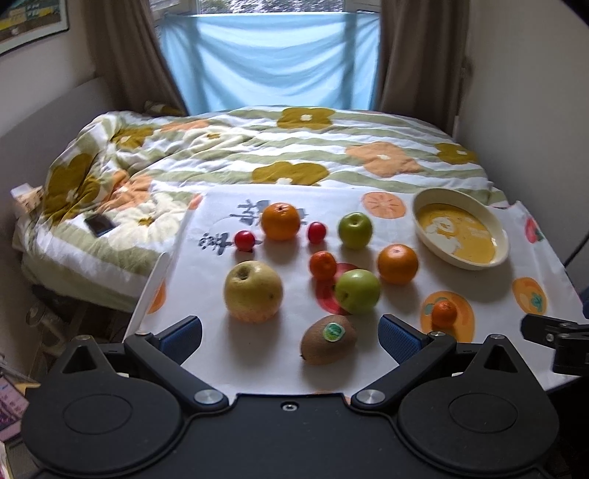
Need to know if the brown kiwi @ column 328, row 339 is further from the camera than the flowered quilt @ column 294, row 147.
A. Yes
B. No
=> B
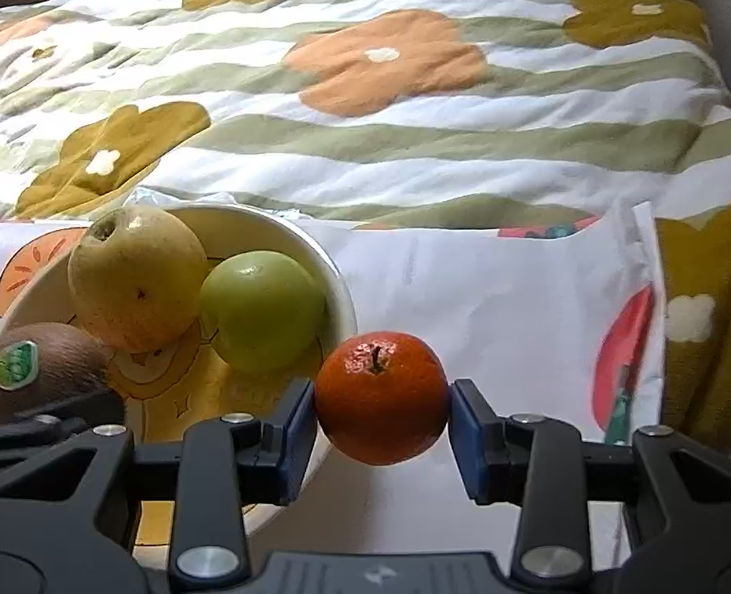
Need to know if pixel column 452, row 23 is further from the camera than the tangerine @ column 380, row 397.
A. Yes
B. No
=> A
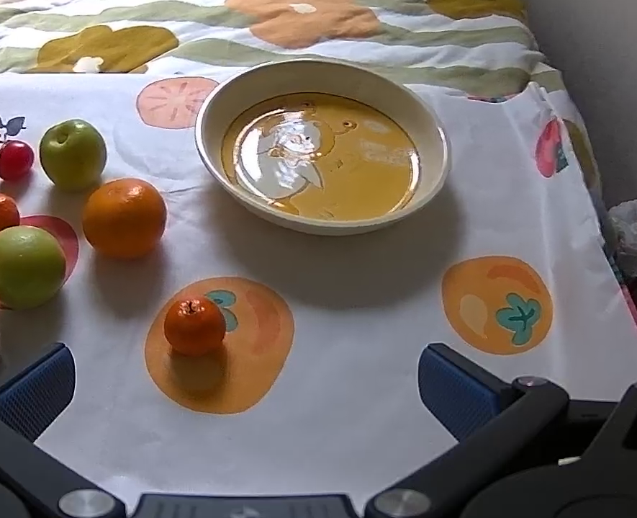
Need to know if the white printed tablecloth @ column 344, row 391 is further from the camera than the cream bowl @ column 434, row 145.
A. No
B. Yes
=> A
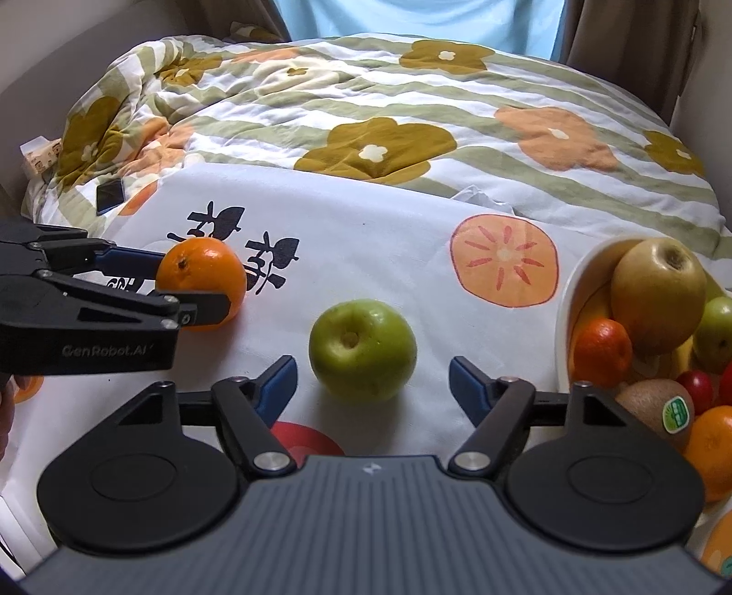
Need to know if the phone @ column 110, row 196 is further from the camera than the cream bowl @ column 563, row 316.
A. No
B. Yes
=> B
